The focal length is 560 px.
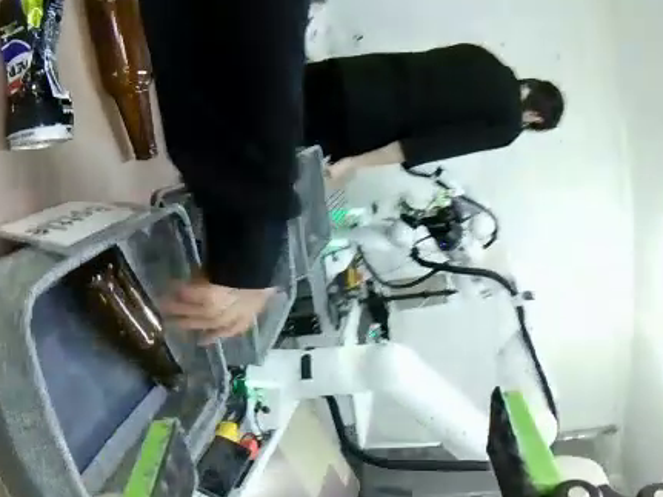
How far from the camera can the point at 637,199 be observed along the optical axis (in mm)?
3269

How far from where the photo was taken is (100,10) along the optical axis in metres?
0.493

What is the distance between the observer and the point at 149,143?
563mm

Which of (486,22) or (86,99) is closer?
(86,99)

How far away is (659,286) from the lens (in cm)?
305.7

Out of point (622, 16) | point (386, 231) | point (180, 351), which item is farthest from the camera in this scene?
point (622, 16)

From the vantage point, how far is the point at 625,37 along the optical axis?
2922mm

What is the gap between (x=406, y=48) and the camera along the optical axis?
3381 millimetres

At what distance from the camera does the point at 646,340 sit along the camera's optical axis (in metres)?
3.335

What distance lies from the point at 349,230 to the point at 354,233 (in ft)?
0.103

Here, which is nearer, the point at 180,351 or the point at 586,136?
the point at 180,351

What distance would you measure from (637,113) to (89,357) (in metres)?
3.416

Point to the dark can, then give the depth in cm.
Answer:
[31, 66], 36.5 cm

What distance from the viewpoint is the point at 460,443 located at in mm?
1099

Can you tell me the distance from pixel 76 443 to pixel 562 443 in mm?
4490

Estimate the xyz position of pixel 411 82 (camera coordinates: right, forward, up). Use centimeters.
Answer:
(22.6, 151.2, 46.7)

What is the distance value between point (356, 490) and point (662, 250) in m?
2.459

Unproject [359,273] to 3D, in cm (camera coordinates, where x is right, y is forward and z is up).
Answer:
(13.4, 268.7, -11.8)
